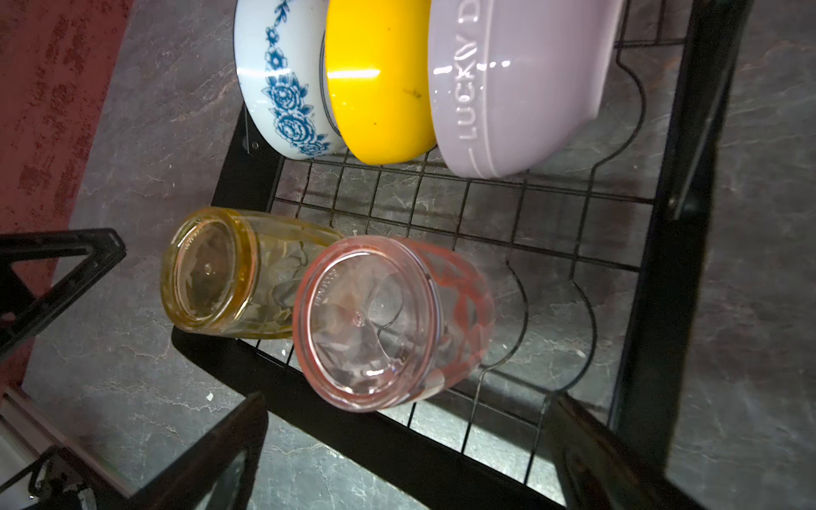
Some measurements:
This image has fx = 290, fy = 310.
**Toward the lavender bowl at (517, 55): must the yellow bowl at (375, 30) shift left or right in the frame?**
right

**Does the gripper lie to the right of the blue-white bowl at (279, 27) in the frame? (Y/N)**
Y

